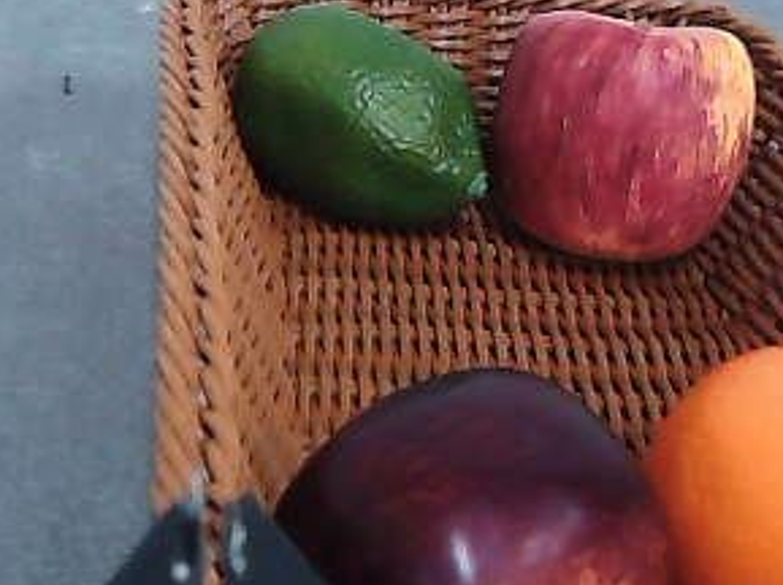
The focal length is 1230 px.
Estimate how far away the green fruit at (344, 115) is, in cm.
36.3
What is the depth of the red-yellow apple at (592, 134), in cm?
32.8
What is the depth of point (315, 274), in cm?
35.1
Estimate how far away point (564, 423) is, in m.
0.213
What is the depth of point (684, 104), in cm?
32.8
